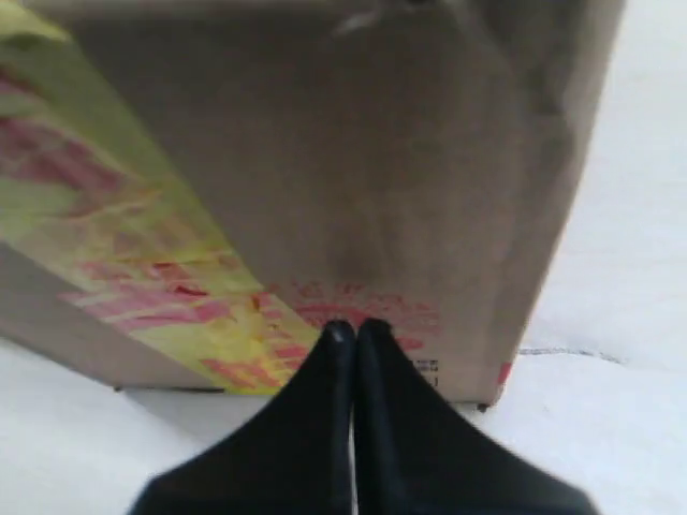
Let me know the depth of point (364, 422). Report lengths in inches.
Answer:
3.5 inches
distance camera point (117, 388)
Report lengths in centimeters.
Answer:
25.7 centimeters
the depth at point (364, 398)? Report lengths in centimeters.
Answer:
9.0 centimeters
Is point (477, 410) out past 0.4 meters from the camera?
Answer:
Nope
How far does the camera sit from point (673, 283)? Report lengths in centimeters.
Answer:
25.3 centimeters
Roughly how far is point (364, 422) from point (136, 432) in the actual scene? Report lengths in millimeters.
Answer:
196 millimeters
